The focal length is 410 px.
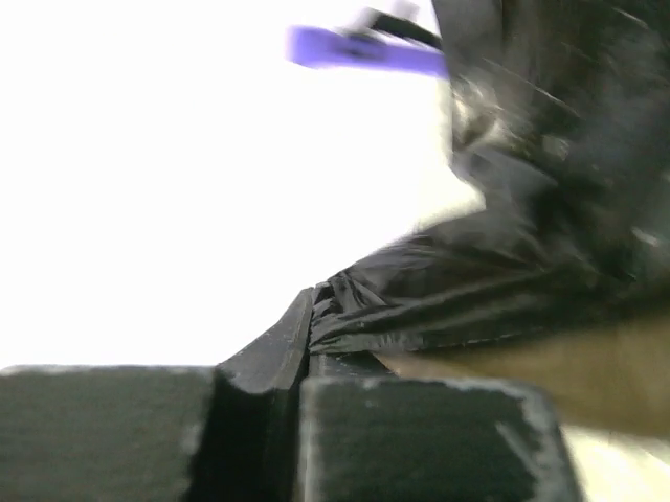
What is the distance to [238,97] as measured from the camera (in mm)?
653

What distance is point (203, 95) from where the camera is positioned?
0.637m

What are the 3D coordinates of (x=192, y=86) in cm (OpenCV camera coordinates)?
(-21.9, -26.0, 63.2)

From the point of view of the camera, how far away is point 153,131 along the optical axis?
2.011 ft

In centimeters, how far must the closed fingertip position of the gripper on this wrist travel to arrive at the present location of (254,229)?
52.2

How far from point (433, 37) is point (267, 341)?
54.4 cm

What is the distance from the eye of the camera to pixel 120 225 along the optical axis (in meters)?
0.596

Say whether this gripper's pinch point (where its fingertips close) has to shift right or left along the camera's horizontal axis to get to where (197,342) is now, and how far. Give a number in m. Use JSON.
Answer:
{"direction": "left", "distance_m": 0.200}

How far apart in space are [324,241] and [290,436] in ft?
2.076

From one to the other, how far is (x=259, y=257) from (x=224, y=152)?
0.574 ft

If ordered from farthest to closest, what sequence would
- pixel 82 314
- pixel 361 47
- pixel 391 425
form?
1. pixel 82 314
2. pixel 361 47
3. pixel 391 425

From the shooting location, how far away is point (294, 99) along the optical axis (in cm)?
68.1

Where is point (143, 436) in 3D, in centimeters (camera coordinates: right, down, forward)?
(-1.5, 1.4, 3.1)

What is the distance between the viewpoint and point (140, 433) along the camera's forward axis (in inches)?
1.23

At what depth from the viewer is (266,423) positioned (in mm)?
48

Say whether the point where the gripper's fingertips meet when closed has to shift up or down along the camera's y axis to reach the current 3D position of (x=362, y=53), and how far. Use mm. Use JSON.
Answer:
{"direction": "up", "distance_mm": 261}

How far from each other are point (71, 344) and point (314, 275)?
366mm

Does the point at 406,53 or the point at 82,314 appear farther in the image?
the point at 82,314

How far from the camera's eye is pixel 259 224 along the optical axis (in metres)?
0.657

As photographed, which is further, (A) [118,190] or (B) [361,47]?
(A) [118,190]

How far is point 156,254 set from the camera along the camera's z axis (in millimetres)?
607

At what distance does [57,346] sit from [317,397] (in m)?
0.666

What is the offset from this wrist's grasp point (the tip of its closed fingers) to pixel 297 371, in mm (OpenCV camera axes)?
(-1, 5, -69)

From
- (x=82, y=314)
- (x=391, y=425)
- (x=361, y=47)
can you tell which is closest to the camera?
(x=391, y=425)

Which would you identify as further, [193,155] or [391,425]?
[193,155]

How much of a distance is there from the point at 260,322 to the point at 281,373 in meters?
0.588

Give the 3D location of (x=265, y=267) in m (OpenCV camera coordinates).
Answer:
(-0.109, 0.022, 0.657)
